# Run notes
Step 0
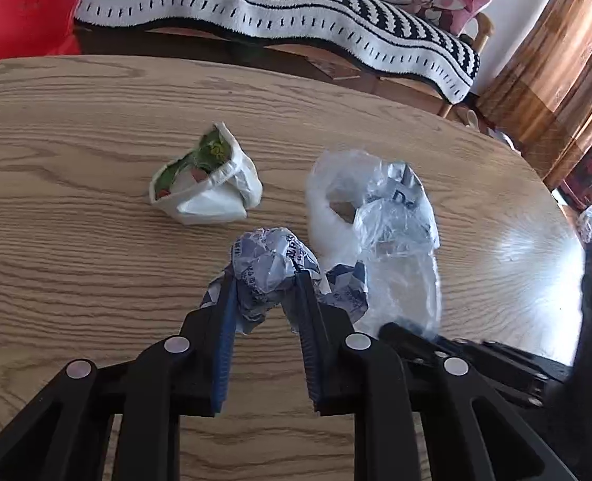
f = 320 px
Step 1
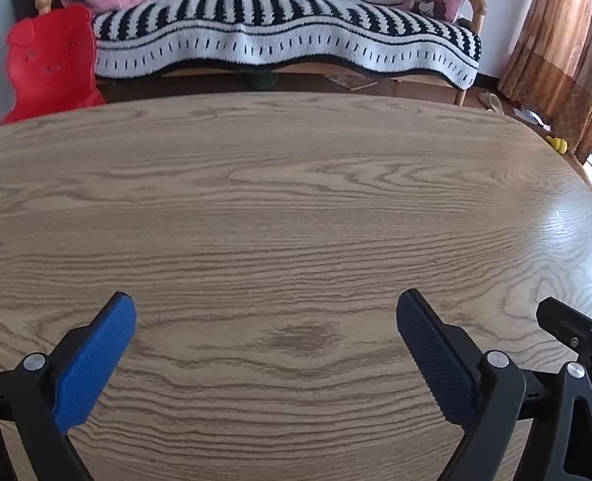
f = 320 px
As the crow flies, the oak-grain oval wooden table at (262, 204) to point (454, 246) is 19.6 centimeters.
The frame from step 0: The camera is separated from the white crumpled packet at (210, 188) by 16.3 centimeters.
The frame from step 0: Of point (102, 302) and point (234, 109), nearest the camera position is point (102, 302).
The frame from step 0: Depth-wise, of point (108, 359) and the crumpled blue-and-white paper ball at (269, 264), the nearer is the crumpled blue-and-white paper ball at (269, 264).
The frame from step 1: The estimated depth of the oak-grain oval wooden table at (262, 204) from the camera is 30.7 centimeters.
